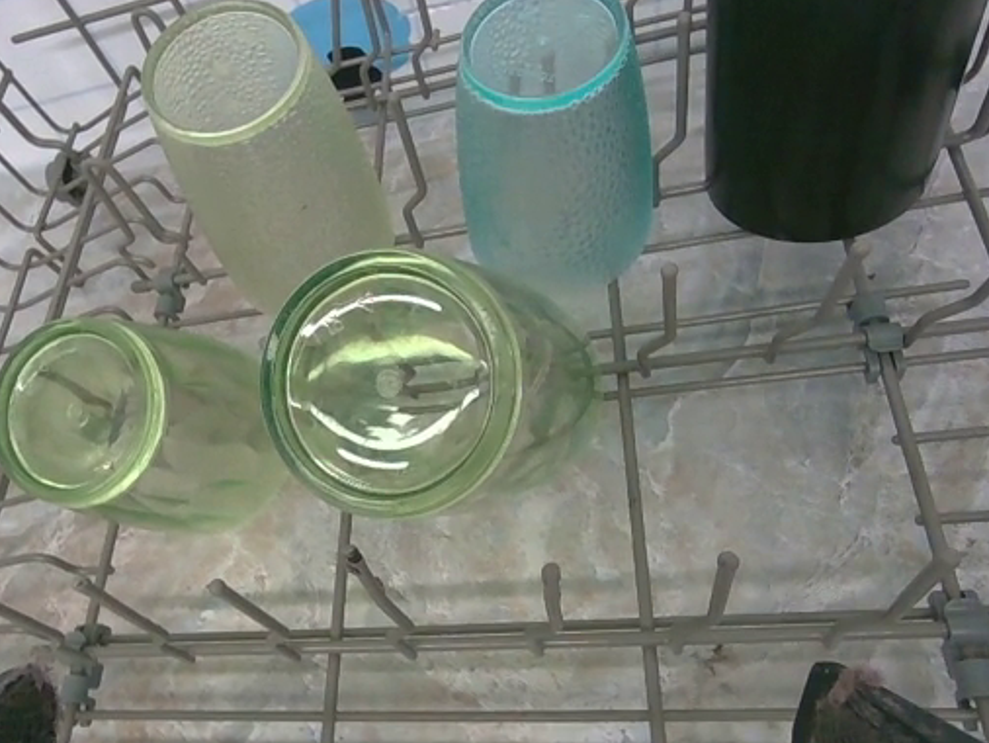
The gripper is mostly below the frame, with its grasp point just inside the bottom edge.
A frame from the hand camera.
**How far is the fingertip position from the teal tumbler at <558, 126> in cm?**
Estimated at 19.1 cm.

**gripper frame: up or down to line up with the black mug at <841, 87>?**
To aim directly at the black mug at <841, 87>, the end effector must shift, in its own frame, up.

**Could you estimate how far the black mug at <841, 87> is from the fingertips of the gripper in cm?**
22.2 cm, roughly.

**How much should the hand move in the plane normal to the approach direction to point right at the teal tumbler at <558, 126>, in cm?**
You'd move 4.1 cm to the right and 5.4 cm up.

